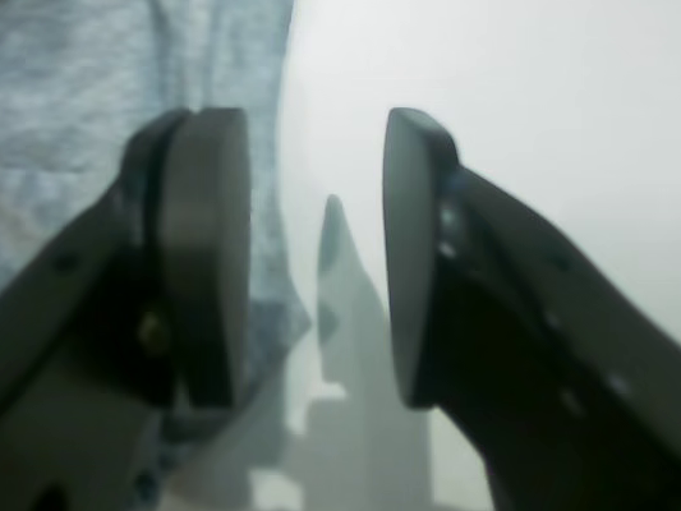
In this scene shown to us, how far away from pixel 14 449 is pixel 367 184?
124 mm

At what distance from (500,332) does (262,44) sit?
0.113 m

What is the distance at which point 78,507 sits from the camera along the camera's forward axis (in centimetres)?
7.8

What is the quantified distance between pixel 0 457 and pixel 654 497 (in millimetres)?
54

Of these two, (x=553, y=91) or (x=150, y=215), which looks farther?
(x=553, y=91)

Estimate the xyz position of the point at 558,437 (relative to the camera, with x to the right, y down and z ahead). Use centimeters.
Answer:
(2.1, 1.8, 7.0)

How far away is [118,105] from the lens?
0.534 ft

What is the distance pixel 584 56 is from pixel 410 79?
0.150 ft

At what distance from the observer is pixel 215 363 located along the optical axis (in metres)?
0.095

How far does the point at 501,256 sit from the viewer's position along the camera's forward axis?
0.259ft

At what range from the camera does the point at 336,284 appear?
0.597 feet

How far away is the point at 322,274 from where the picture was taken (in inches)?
7.13

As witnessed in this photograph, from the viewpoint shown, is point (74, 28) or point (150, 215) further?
point (74, 28)

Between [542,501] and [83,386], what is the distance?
5.0 cm

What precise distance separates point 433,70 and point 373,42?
0.017 metres

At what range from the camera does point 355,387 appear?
0.188 m

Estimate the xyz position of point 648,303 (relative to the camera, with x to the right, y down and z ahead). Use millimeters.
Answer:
(84, 13, 190)

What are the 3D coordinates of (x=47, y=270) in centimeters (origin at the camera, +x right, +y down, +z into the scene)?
(-3.4, 0.2, 8.1)

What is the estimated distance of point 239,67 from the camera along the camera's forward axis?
16.7cm

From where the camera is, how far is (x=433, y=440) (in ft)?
0.631
